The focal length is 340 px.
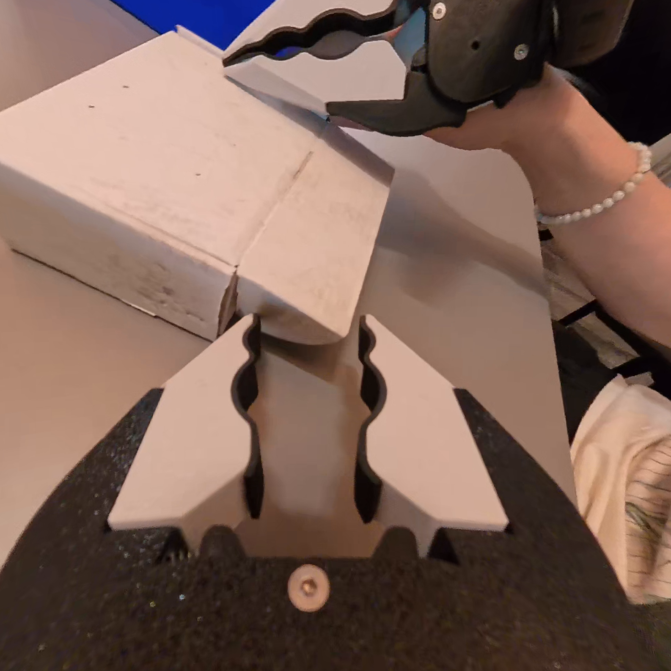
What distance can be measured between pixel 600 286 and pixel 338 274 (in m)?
0.244

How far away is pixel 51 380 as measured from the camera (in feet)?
0.429

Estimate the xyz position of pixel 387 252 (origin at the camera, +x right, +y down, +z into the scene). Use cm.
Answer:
(3.8, -6.2, 26.8)

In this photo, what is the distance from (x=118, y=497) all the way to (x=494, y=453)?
0.079 m

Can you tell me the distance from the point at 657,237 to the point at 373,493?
0.292 m

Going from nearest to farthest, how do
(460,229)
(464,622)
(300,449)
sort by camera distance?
1. (464,622)
2. (300,449)
3. (460,229)

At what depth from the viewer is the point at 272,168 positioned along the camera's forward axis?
0.173m

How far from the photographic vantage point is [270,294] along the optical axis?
136mm

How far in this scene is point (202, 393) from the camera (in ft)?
0.293

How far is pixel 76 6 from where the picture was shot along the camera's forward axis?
26.5cm

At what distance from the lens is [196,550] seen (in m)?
0.062

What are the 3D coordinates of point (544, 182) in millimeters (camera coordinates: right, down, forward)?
(138, -101, 245)

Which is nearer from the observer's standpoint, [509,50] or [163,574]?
[163,574]

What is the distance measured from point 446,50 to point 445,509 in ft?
0.664

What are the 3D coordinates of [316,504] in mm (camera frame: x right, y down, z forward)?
(-9, 77, 150)

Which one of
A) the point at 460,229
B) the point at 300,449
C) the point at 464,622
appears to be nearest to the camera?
the point at 464,622

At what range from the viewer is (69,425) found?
0.125m

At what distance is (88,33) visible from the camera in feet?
0.835

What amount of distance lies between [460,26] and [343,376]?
0.175m

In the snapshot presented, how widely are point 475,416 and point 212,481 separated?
64mm

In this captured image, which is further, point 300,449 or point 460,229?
point 460,229

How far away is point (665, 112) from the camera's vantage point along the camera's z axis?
2.594 ft

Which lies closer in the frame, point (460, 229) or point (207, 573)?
point (207, 573)
